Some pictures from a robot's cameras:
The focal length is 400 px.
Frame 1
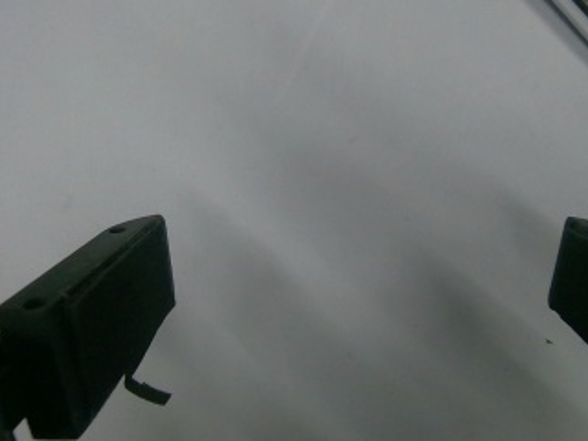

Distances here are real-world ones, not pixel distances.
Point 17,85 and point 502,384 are 175 millimetres apart.
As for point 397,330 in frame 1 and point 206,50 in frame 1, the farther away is point 206,50 in frame 1.
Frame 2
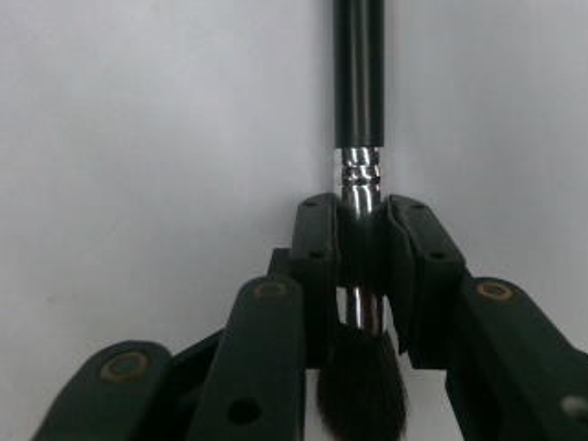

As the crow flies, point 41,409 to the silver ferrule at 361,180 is 109 millimetres.
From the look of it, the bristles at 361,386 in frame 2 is 86 millimetres from the camera.
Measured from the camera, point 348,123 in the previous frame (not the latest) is 127 millimetres away.
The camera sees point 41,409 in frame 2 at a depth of 117 millimetres.
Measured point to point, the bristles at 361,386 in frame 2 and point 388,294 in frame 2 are 21 millimetres apart.
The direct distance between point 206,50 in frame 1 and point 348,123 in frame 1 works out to 53 millimetres.
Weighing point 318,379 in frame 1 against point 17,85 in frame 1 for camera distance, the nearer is point 318,379 in frame 1.
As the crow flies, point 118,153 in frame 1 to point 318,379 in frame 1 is 91 millimetres.
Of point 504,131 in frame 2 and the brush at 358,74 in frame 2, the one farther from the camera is point 504,131 in frame 2.
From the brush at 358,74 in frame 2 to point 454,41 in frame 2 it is 37 millimetres.
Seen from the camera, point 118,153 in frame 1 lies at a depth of 129 millimetres.
